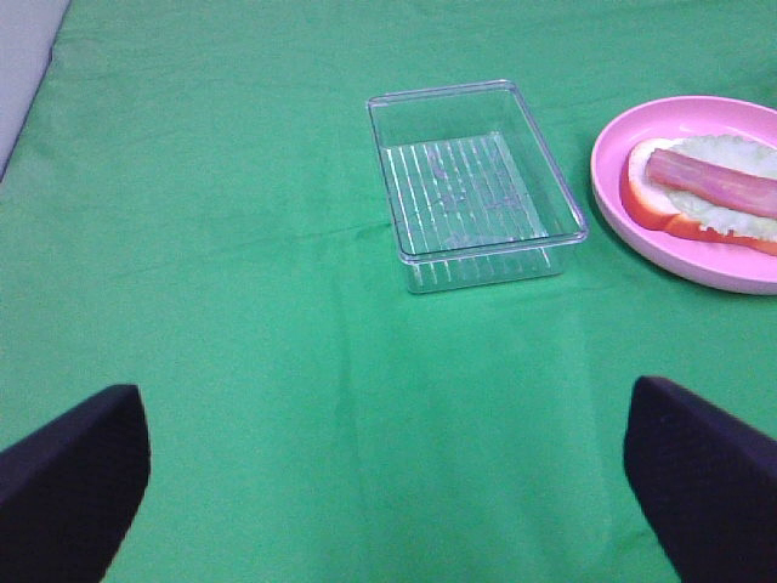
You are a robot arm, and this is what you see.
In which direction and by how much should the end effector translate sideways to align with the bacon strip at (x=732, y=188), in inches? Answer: Right: 10.7in.
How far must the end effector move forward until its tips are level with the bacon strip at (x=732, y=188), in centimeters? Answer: 35.0cm.
